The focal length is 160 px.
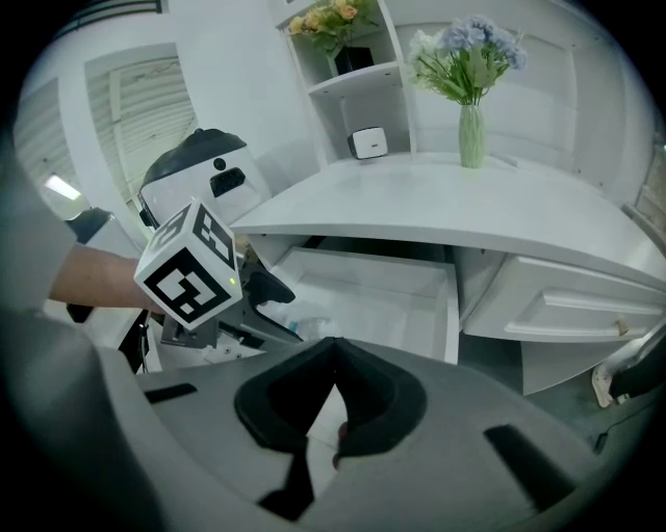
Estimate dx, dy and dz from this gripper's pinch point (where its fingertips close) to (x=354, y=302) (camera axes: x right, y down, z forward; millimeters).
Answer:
(47, 33, 211)

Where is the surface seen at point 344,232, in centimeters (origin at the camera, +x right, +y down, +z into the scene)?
(1.0, -3.0, 15.7)

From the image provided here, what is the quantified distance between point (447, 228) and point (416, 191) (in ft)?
0.30

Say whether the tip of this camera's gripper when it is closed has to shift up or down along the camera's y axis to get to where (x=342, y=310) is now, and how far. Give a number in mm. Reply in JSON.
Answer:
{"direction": "down", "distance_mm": 46}

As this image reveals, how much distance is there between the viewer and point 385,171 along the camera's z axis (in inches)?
11.18

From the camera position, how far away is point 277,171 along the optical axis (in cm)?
85.9

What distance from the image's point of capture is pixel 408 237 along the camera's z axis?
129 millimetres

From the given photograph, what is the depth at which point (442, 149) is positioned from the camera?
431 mm

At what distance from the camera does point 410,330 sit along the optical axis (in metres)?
0.24

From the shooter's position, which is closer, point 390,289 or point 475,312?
point 475,312

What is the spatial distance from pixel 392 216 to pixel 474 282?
0.473ft

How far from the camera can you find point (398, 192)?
0.18 meters

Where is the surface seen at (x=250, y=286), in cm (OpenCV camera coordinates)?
(-11.4, 3.3, 19.4)

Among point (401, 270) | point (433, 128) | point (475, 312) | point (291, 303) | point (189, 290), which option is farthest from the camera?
point (433, 128)

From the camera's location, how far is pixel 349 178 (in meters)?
0.30

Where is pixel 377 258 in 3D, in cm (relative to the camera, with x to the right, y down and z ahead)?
(7.8, -0.6, 28.3)

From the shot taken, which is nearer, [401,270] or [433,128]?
[401,270]

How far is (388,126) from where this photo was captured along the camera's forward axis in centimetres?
46.7

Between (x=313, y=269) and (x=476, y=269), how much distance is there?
32.7 cm

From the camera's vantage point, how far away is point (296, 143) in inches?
27.05

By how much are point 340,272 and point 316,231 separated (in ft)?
0.62

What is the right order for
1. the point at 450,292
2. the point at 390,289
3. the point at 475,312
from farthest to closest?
1. the point at 390,289
2. the point at 450,292
3. the point at 475,312

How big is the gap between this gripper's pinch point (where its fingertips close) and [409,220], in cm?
11.8

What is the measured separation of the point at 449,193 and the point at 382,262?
15.4 cm

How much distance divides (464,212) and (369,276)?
21.7 cm

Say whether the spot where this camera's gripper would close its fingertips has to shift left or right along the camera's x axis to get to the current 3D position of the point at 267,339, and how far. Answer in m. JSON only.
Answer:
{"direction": "left", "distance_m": 0.068}

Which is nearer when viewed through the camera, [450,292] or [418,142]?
[450,292]
